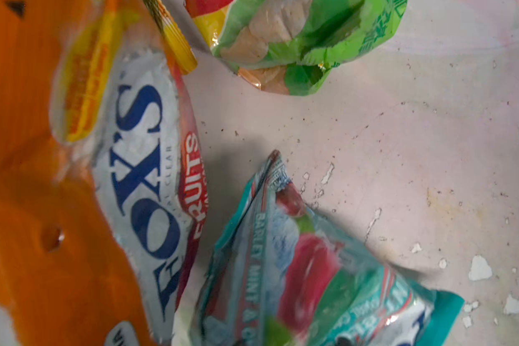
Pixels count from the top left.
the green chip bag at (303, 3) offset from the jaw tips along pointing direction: 6.3 cm
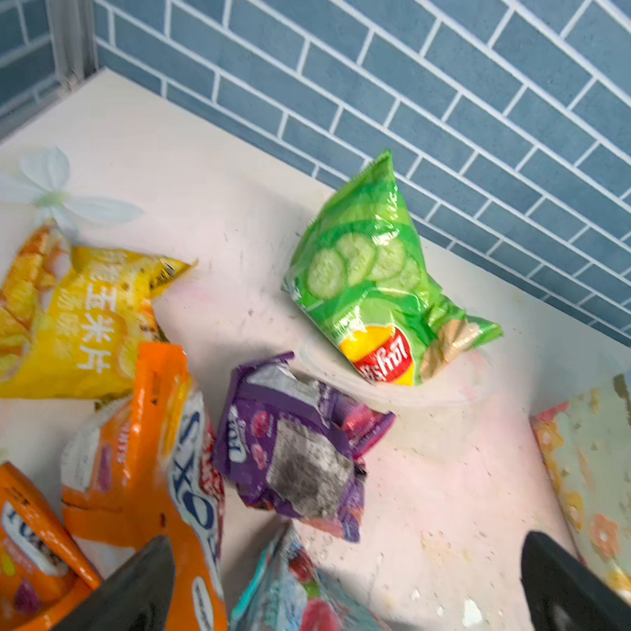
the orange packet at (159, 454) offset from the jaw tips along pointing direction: 4.4 cm
